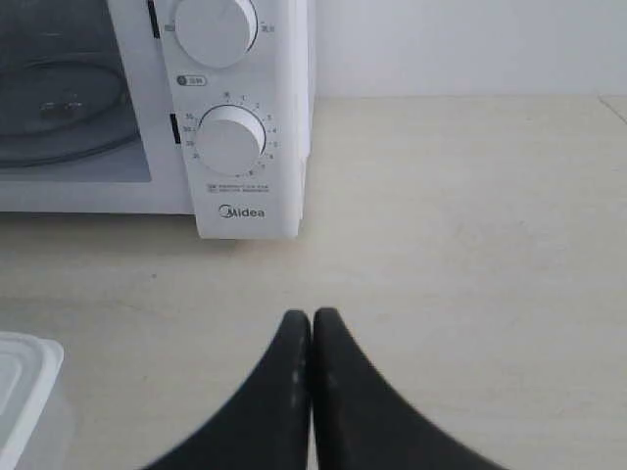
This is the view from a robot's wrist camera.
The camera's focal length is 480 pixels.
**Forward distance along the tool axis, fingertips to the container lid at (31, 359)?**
Looks like 12cm.

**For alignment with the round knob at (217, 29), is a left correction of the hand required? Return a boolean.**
true

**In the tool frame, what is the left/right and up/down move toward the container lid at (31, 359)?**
It's 15cm left and 9cm down.

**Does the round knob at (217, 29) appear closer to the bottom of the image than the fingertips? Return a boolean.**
False.

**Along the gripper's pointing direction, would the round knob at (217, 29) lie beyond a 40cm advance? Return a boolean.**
false

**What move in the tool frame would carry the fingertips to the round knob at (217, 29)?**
You'd move 5cm left, 7cm up and 19cm forward.

